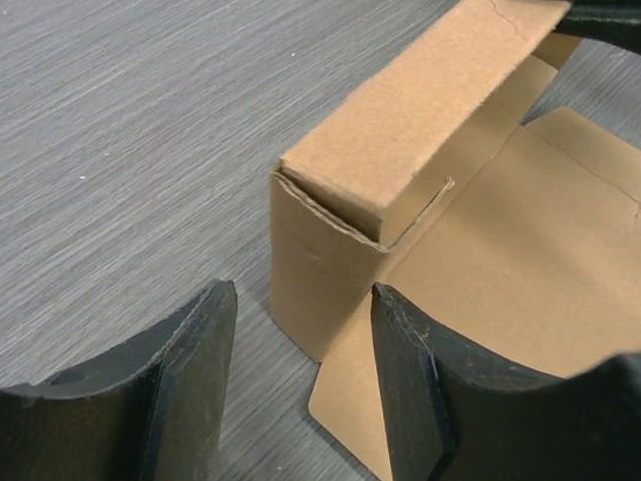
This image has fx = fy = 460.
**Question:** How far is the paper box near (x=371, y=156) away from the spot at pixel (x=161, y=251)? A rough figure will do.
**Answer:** ~16 centimetres.

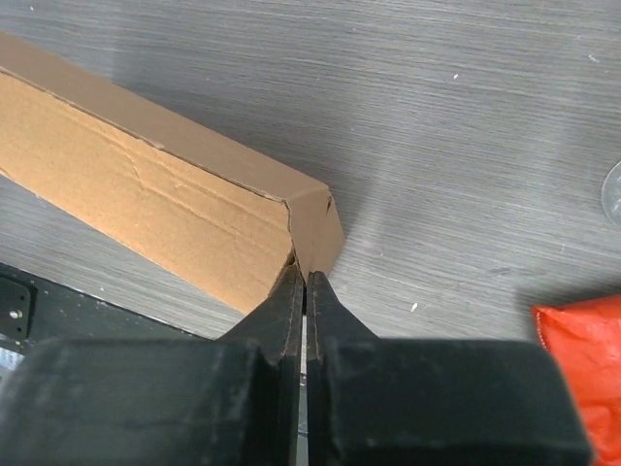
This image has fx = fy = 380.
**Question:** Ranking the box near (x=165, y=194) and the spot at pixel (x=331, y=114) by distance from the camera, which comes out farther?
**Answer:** The spot at pixel (x=331, y=114).

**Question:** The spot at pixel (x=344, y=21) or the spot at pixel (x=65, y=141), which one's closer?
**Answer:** The spot at pixel (x=65, y=141).

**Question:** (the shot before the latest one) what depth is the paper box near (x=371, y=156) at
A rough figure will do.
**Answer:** ~11 centimetres.

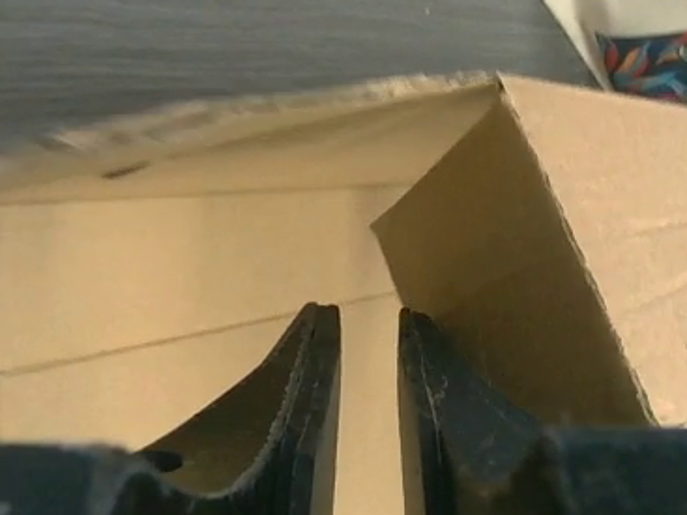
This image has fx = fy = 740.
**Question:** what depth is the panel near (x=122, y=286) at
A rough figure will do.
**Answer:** ~28 centimetres.

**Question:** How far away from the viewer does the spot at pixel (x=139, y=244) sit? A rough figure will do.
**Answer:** ~28 centimetres.

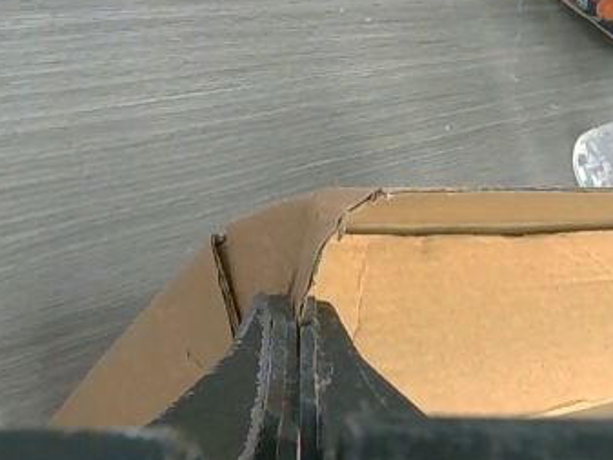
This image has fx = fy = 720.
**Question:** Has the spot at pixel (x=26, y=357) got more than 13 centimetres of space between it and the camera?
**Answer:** Yep.

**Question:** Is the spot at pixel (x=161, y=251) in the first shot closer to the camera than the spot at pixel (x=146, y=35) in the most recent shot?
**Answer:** Yep.

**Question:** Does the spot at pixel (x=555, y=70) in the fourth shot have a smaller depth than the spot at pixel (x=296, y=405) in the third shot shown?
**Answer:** Nope.

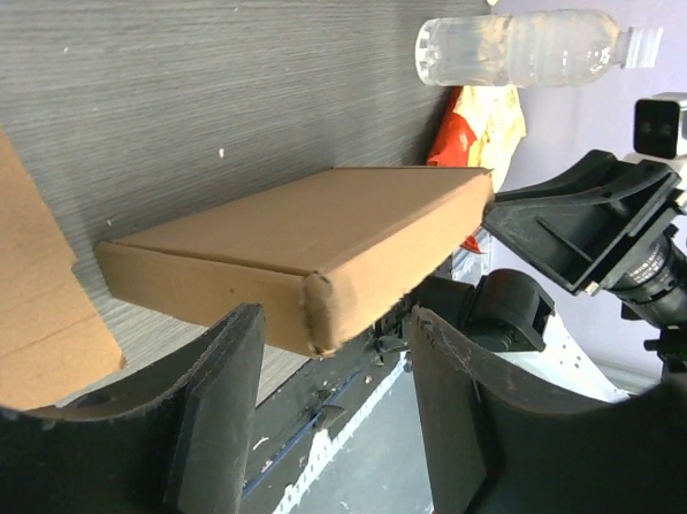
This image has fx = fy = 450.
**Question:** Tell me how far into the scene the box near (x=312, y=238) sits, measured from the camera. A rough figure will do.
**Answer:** ~19 centimetres.

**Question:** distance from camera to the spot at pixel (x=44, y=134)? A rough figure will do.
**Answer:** ~19 centimetres.

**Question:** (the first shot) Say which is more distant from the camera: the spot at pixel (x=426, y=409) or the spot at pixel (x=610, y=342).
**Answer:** The spot at pixel (x=610, y=342).

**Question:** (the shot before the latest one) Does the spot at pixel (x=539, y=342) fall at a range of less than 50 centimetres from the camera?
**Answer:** Yep.

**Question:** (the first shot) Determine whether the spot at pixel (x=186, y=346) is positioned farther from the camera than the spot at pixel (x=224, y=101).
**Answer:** Nope.

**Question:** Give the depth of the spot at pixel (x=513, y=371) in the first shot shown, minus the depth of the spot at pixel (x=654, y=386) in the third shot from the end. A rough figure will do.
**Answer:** -3 centimetres.

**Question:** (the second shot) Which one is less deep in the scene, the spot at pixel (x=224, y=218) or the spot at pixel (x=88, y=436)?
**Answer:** The spot at pixel (x=88, y=436).

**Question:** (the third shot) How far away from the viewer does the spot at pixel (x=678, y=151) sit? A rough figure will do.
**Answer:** ~16 centimetres.

